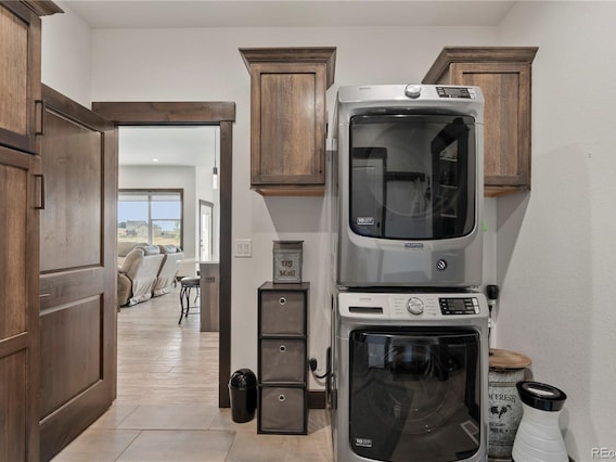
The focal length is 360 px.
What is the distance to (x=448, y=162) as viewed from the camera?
1.60 m

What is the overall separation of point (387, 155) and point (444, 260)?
54 cm

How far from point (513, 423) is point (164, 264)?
6.41m

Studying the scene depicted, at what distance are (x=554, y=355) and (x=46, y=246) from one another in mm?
2713

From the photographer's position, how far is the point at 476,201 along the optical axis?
5.25 feet

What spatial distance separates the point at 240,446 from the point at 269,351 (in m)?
0.54

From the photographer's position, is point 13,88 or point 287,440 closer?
point 13,88

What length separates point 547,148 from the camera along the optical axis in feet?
6.12

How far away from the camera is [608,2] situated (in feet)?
4.88

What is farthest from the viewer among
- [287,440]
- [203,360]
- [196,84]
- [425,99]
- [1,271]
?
[203,360]

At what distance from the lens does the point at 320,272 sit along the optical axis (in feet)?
8.17

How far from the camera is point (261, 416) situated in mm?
2121

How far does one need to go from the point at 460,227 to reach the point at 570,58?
1023mm

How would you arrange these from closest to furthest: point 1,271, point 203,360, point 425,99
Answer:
point 1,271
point 425,99
point 203,360

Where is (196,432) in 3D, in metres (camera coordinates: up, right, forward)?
(-1.23, -0.68, 2.19)

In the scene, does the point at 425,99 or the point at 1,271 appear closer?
the point at 1,271

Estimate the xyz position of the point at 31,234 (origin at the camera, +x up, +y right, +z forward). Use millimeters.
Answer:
(-15, -1059, 1389)

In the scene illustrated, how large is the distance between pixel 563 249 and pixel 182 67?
8.62ft

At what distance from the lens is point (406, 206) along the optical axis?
1.60 metres

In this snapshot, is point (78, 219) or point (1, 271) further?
point (78, 219)

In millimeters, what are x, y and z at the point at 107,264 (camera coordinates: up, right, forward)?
(-227, -1371, 2470)

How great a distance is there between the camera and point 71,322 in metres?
2.12

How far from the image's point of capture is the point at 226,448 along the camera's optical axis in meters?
2.02
